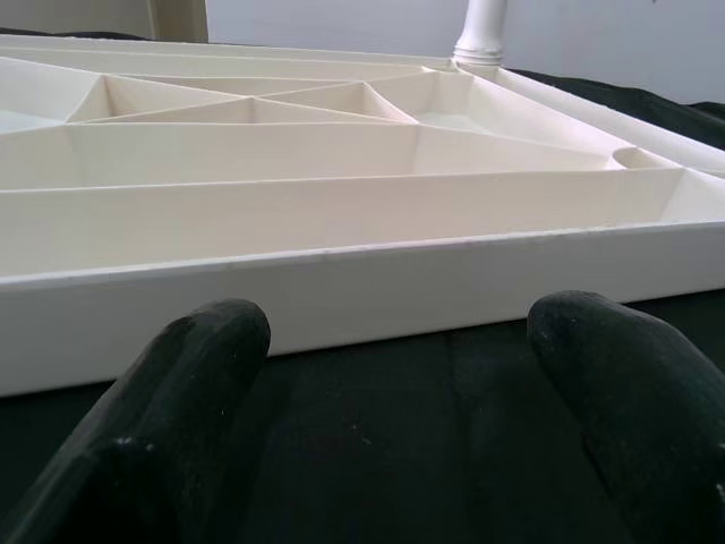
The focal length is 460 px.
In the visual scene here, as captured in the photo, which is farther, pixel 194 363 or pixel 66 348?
pixel 66 348

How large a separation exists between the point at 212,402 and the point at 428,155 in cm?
15.7

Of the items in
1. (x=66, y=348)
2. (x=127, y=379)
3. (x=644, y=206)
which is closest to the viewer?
(x=127, y=379)

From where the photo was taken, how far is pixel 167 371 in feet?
0.219

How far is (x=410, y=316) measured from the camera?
0.127m

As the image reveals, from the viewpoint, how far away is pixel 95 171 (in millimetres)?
160

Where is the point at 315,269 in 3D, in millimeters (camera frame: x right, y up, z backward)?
(-11, 0, -106)

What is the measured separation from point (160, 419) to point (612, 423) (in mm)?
67

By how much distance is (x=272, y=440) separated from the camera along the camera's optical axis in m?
0.106

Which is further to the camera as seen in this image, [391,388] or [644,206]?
[644,206]

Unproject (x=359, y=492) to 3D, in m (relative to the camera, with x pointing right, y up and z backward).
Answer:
(0.000, -0.049, -0.099)

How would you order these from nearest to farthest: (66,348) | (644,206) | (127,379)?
(127,379)
(66,348)
(644,206)

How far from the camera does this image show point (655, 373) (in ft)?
0.219

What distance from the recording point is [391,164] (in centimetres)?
19.4

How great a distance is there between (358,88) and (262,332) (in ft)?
0.660

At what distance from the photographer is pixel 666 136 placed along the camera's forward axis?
0.233 meters

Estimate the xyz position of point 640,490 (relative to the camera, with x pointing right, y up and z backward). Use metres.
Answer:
(0.040, -0.032, -0.065)

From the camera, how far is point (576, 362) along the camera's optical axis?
82mm

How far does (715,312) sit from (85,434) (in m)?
0.187

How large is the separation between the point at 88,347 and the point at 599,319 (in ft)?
0.343

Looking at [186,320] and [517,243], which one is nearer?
[186,320]

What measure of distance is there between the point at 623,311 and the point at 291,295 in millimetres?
69

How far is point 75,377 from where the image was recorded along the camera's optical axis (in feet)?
0.344
